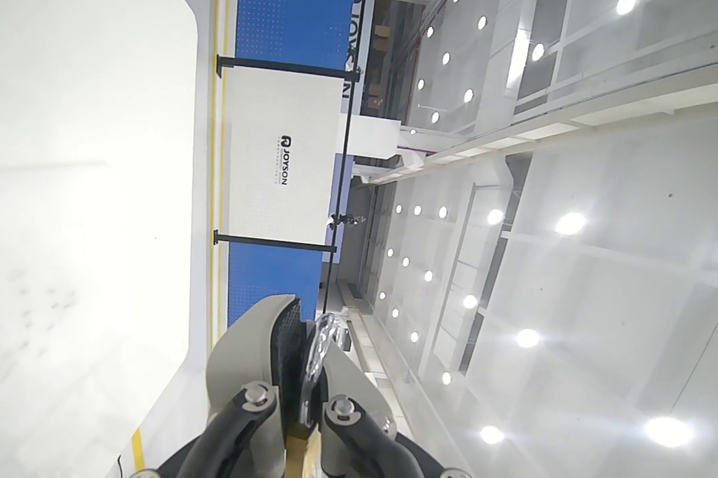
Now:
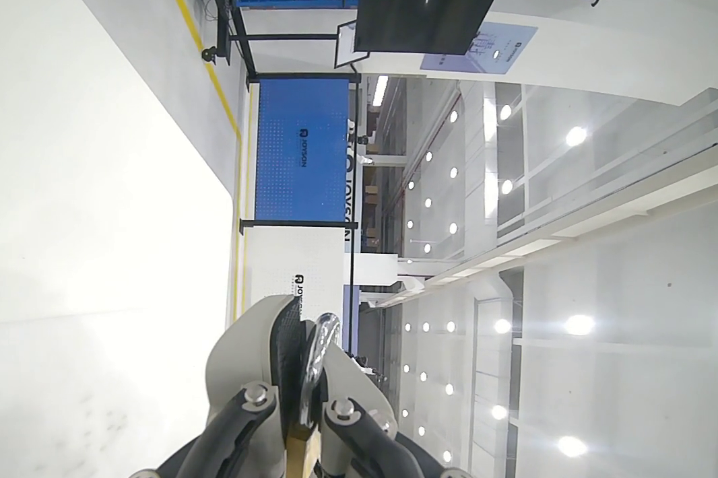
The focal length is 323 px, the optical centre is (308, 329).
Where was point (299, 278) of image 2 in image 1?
[286, 140]
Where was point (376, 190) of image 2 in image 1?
[387, 32]
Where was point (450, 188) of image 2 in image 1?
[475, 42]
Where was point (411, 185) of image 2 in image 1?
[429, 32]
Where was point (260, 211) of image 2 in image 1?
[243, 47]
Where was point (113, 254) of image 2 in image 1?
[21, 90]
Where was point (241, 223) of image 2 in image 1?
[219, 61]
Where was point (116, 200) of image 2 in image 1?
[19, 11]
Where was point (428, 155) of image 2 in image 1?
out of view
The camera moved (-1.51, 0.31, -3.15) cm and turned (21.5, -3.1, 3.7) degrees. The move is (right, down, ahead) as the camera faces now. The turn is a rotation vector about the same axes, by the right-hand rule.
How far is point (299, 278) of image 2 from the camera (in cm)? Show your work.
Match in image 1: (286, 140)
Lens distortion: small
With the camera's turn undone = (286, 140) rotated by (-21.5, 3.1, -3.7) degrees = (298, 280)
Shift in y = 280 - 278 = 2 px, too small to triangulate
Depth by eye: about 333.7 cm
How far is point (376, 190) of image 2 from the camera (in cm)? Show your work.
Match in image 1: (387, 32)
Lens distortion: too large to triangulate
Depth by eye: about 884.5 cm
